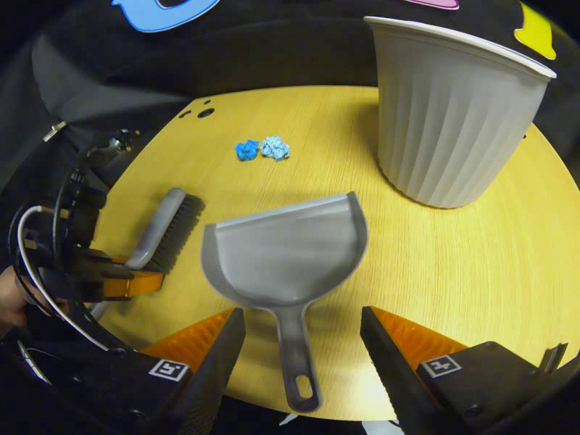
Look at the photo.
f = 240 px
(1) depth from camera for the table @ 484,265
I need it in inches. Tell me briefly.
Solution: Somewhere near 8.8 in.
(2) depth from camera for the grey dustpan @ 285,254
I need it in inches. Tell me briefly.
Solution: Somewhere near 11.2 in.
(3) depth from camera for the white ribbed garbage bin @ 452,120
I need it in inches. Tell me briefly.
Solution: Somewhere near 6.4 in.
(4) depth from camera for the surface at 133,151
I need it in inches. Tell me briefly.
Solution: Somewhere near 28.9 in.
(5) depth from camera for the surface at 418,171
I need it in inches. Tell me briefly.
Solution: Somewhere near 9.8 in.
